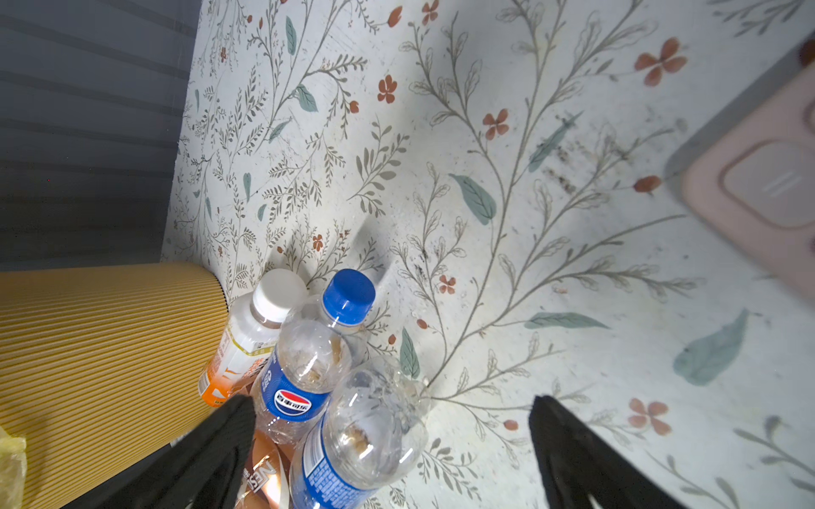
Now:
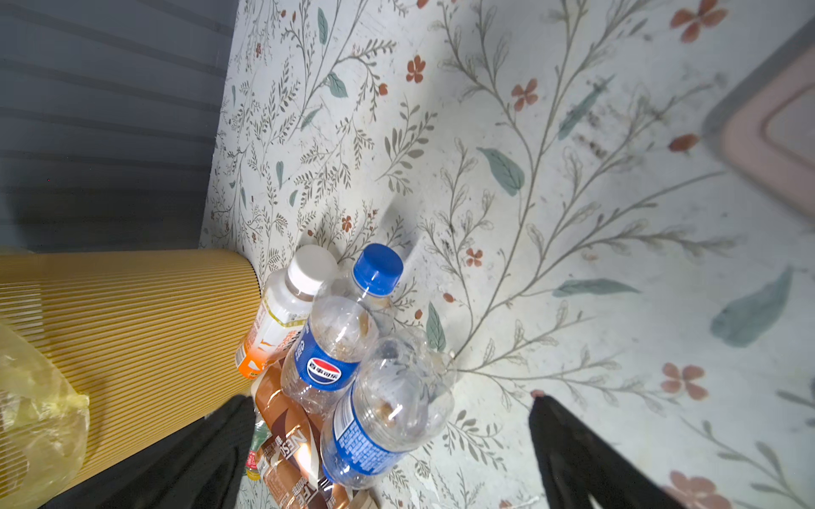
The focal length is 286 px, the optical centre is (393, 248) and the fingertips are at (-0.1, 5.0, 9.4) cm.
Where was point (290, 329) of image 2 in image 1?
[256, 358]
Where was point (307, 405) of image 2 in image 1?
[275, 436]
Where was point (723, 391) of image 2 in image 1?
[686, 427]
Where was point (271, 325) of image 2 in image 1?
[236, 353]
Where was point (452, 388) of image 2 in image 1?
[425, 418]
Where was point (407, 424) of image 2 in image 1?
[381, 454]
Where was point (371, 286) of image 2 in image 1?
[341, 316]
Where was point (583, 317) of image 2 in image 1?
[554, 350]
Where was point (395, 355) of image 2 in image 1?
[367, 387]
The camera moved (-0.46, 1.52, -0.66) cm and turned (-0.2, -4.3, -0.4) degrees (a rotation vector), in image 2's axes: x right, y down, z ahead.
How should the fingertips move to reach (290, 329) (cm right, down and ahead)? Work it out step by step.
In image 1: (256, 358)
Lens distortion: small, but non-square pixels can throw off triangulation
Depth by eye ≈ 26.3 cm
Right of the camera ≈ -9.5 cm
Down from the camera ≈ 7.0 cm
From the fingertips = (right, down, depth) − fingertips = (-9.5, 7.0, 26.3) − (-0.1, 5.0, 9.4) = (-9.4, 2.0, 16.9) cm
Would closing now pinch that exact spot? no
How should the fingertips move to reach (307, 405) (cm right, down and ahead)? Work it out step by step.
In image 1: (275, 436)
Lens distortion: small
Without the rotation = (275, 436) rotated by (0.2, 4.3, 0.4) degrees = (298, 429)
Parallax in y = 429 − 405 = 24 px
Pixels from centre = 429 − 248 = 181 px
Depth = (focal length × move down − pixels from centre × move ahead) / parallax = (286 × 1.52 − 181 × (-0.66)) / 24 = (434.72 − (-119.46)) / 24 = 554.18 / 24 = 23.1 cm
Right of the camera ≈ -6.9 cm
Down from the camera ≈ 11.9 cm
From the fingertips = (right, down, depth) − fingertips = (-6.9, 11.9, 23.1) − (-0.1, 5.0, 9.4) = (-6.8, 6.9, 13.7) cm
Would closing now pinch that exact spot? no
